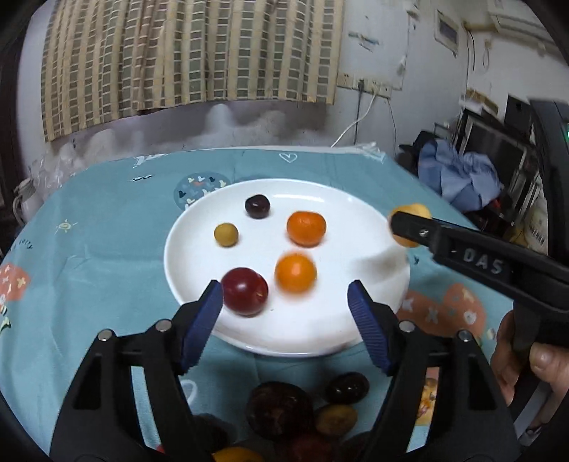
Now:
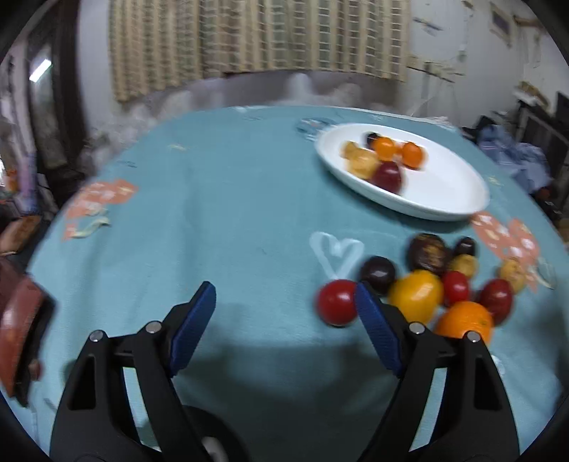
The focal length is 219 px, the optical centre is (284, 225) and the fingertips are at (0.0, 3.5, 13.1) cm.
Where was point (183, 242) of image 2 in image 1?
[53, 362]
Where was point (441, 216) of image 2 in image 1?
[308, 352]
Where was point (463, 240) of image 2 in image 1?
[340, 381]
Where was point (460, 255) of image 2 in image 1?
[327, 408]
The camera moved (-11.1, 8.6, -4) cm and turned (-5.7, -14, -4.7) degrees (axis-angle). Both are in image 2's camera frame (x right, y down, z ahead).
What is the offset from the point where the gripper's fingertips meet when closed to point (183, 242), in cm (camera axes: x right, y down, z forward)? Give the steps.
Match in image 1: (53, 362)
Lens distortion: too large to triangulate
Depth by eye ≈ 18.2 cm
Right of the camera ≈ -9.1 cm
Down from the camera ≈ 1.5 cm
From the fingertips = (right, down, depth) − fingertips = (-9.1, 1.5, 18.2) − (0.0, 3.5, 13.1) = (-9.1, -2.0, 5.1) cm
Between the fingers? no
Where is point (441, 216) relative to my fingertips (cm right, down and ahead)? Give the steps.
Match in image 1: (308, 352)
Lens distortion: too large to triangulate
Depth by eye ≈ 17.5 cm
Right of the camera ≈ 15.5 cm
Down from the camera ≈ -0.8 cm
From the fingertips = (right, down, depth) − fingertips = (15.5, -0.8, 17.5) − (0.0, 3.5, 13.1) = (15.5, -4.3, 4.4) cm
Between the fingers? no
